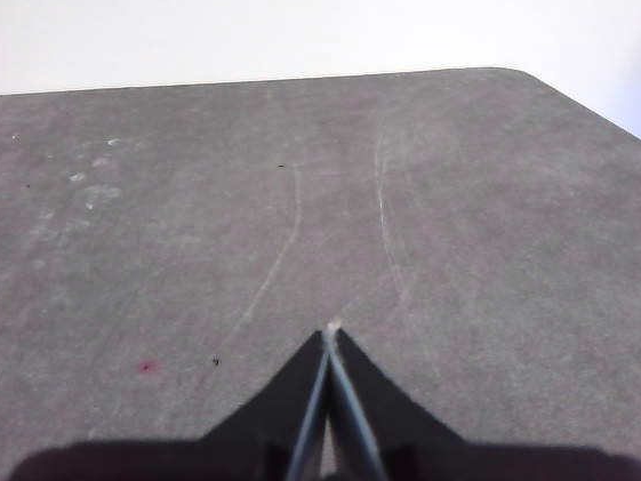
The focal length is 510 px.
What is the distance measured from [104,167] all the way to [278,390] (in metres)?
0.459

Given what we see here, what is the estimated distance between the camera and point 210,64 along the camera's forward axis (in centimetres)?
71.0

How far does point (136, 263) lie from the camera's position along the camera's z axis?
0.364 meters

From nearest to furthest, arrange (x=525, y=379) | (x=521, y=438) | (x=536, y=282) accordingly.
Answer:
(x=521, y=438) → (x=525, y=379) → (x=536, y=282)

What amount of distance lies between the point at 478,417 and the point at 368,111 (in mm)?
442

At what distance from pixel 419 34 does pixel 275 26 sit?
7.94 inches

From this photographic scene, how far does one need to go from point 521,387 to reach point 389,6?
585mm

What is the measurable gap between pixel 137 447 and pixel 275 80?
0.724 metres

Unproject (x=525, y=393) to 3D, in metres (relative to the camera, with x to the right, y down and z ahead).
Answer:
(0.106, 0.079, 0.265)

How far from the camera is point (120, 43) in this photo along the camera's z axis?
0.681m

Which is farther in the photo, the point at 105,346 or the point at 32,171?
the point at 32,171

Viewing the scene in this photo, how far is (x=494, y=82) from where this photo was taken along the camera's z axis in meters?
0.714

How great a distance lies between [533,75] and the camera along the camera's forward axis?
740 mm

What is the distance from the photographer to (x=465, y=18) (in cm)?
72.2

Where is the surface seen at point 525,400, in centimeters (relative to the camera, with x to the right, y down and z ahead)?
(10.4, 8.2, 26.1)

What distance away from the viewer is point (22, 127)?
0.590 metres

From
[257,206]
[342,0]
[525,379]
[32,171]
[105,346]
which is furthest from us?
[342,0]

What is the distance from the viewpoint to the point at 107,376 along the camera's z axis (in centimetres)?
27.9

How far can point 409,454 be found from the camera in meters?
0.059

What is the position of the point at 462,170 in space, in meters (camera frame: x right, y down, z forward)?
(0.133, -0.066, 0.482)

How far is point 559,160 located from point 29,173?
1.649 ft

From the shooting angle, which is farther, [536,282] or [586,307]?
[536,282]
